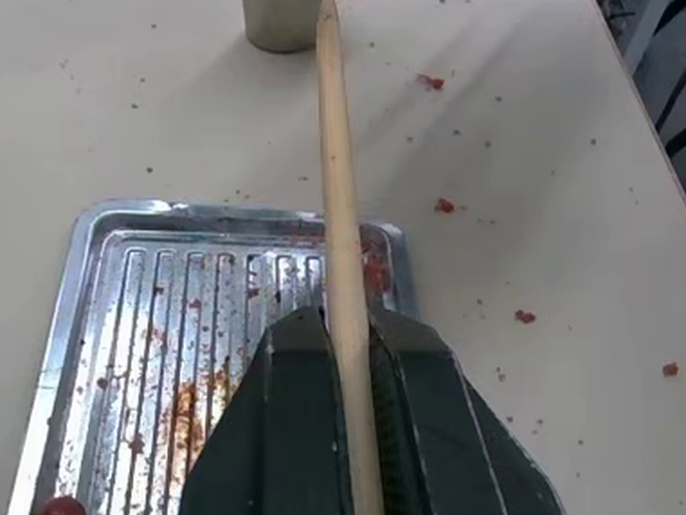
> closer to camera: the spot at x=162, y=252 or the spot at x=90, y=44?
The spot at x=162, y=252
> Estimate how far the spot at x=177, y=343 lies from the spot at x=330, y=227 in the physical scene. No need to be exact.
~0.17 meters
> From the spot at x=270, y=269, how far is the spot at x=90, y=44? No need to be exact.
~0.21 meters
